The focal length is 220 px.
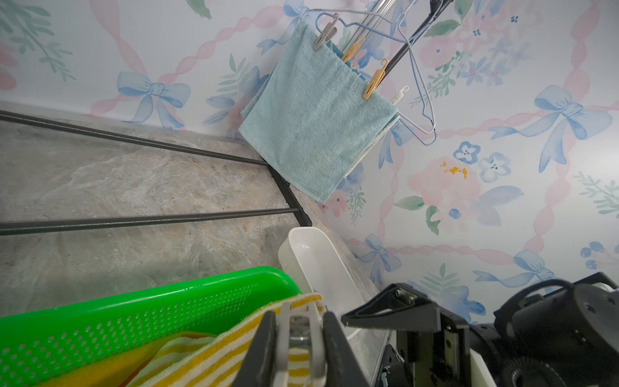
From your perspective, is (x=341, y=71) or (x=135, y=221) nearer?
(x=135, y=221)

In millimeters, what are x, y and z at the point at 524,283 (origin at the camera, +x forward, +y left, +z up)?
(602, -611, -226)

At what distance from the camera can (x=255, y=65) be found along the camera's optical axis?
0.60 metres

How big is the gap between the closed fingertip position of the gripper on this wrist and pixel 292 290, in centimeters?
28.0

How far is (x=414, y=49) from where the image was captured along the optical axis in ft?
2.24

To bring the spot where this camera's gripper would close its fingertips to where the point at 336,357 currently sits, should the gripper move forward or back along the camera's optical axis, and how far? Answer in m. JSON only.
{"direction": "back", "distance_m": 0.028}

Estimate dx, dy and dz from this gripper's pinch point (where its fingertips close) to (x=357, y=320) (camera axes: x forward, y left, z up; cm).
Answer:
(9.8, -4.6, -5.2)

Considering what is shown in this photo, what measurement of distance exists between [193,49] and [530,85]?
2.709 feet

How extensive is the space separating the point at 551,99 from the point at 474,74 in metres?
0.18

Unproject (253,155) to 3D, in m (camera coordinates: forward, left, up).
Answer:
(0.737, 0.177, 0.131)

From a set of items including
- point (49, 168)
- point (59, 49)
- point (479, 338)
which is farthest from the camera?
point (59, 49)

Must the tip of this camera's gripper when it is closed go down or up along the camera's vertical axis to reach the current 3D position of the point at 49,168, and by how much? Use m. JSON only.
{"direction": "up", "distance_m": 0.090}

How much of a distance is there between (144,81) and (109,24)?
0.341 ft

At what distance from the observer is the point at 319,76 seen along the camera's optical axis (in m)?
0.50

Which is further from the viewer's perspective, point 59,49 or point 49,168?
point 59,49

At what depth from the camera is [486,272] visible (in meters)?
0.64

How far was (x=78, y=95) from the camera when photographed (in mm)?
404

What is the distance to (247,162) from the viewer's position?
66.7 centimetres

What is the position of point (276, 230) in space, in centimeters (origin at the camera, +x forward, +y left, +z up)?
(57.8, 7.8, -8.3)

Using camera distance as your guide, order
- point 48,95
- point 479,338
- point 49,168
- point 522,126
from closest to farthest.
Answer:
1. point 479,338
2. point 49,168
3. point 48,95
4. point 522,126

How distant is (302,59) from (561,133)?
659mm

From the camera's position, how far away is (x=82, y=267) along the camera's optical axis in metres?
0.28

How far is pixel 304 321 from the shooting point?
0.294 feet

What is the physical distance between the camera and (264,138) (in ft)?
1.95

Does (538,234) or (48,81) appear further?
(538,234)

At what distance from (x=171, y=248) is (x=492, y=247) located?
815 mm

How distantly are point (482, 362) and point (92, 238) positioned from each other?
0.47m
